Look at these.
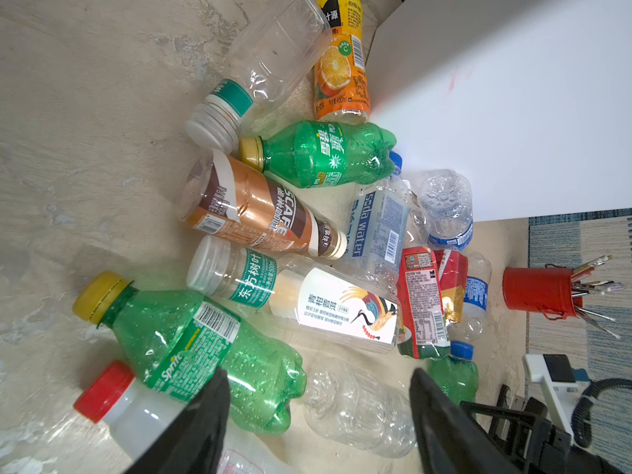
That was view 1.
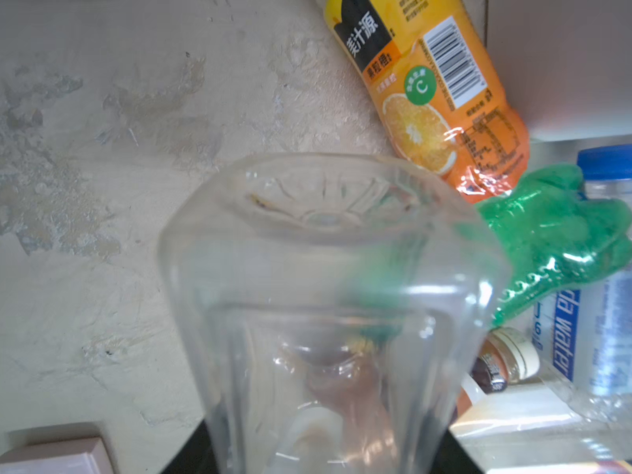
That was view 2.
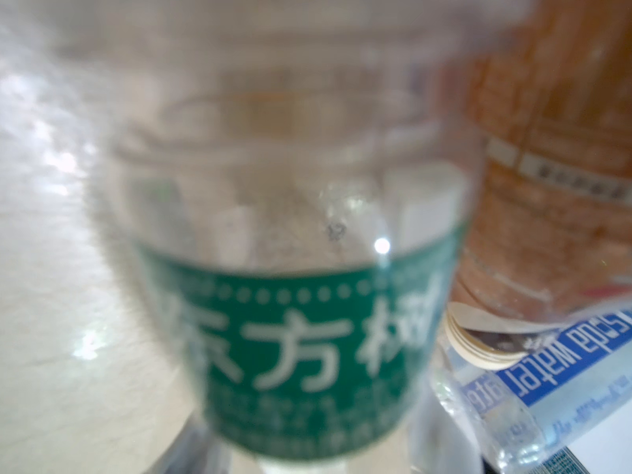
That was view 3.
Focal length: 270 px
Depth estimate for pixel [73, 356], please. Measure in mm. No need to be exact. Roughly 72mm.
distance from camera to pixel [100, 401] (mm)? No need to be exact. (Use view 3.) Roughly 84mm.
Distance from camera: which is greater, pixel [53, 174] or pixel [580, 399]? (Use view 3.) Pixel [580, 399].
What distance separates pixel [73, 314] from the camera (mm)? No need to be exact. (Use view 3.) Roughly 66mm.
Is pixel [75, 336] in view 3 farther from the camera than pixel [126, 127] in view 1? No.
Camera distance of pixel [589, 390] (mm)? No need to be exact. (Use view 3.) Roughly 116mm.
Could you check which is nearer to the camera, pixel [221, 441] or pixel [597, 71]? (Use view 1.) Pixel [221, 441].
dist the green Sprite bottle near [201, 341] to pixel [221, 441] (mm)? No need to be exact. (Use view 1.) Roughly 95mm.
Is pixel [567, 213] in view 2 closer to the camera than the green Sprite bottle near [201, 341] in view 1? Yes.
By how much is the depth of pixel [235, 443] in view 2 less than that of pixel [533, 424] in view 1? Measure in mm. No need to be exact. 215mm.
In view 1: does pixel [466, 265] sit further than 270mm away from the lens Yes.
